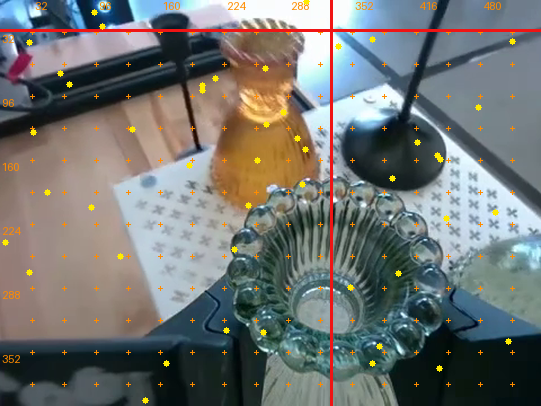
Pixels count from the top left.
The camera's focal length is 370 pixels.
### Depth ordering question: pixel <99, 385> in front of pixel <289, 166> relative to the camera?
yep

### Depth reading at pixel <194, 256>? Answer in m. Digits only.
0.204

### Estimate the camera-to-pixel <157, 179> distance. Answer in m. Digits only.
0.235

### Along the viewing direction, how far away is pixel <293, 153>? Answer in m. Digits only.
0.206

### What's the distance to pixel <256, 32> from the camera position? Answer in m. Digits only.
0.172

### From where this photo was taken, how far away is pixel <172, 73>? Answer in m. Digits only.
0.512

